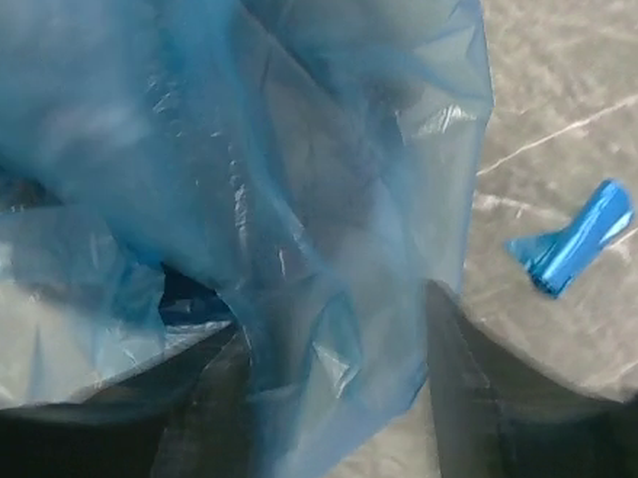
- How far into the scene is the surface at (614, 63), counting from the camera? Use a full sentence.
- The surface at (614, 63) has a depth from the camera of 20.8 in.
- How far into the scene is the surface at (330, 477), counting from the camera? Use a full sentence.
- The surface at (330, 477) has a depth from the camera of 18.3 in.
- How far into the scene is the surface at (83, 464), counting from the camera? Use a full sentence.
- The surface at (83, 464) has a depth from the camera of 2.0 in.
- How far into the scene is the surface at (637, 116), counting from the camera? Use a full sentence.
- The surface at (637, 116) has a depth from the camera of 20.7 in.
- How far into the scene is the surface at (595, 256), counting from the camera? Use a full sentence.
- The surface at (595, 256) has a depth from the camera of 19.8 in.
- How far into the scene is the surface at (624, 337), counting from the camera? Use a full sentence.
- The surface at (624, 337) has a depth from the camera of 19.9 in.
